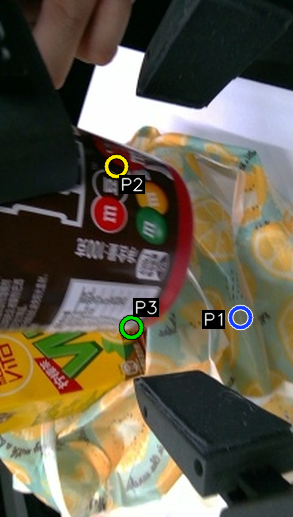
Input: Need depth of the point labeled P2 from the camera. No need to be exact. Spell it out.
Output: seven centimetres
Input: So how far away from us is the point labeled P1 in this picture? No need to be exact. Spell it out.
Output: sixteen centimetres
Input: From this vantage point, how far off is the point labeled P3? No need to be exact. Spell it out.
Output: nine centimetres
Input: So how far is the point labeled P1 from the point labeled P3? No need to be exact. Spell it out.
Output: nine centimetres
